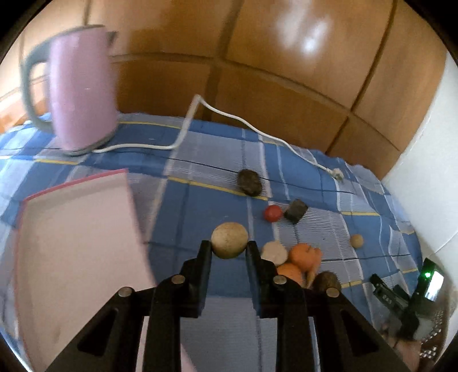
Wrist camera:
A straight line from the smaller tan ball located at <357, 240> to the tan round fruit located at <229, 237> would be 0.291 metres long.
Looking at the tan round fruit located at <229, 237> and the smaller tan ball located at <357, 240>, the camera sits closer to the tan round fruit.
The span of the tan round fruit located at <229, 237> from edge to edge is 0.025 metres.
